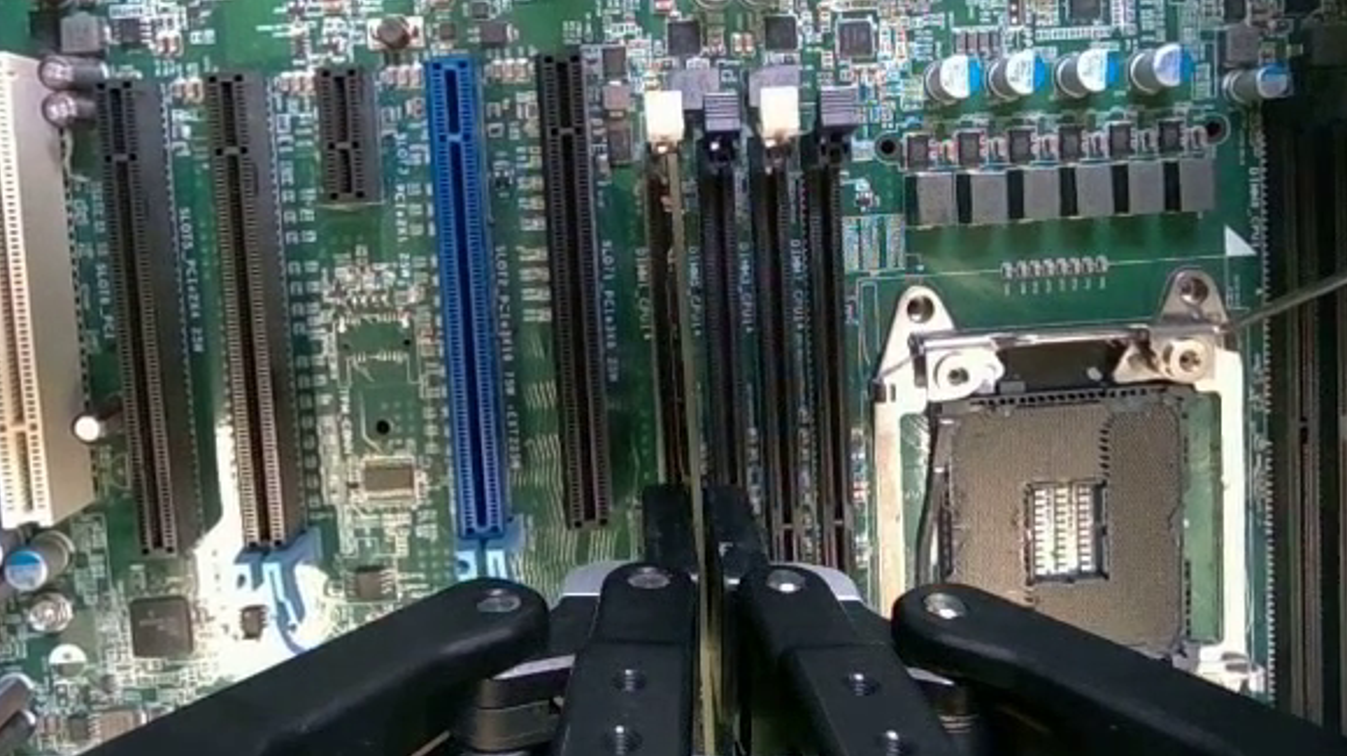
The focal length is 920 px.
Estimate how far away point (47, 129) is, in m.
0.170
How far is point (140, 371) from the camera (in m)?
0.172
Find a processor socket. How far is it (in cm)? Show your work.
Pixel: (1057, 505)
Edges: (872, 499), (1248, 477)
Span in the image = sqrt((1248 - 872)^2 + (499 - 477)^2) = 377 px
True span ≈ 7.9 cm
Depth = focal length * true span / span in the image = 920 * 7.9 / 377 = 19.3 cm
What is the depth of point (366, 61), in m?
0.178
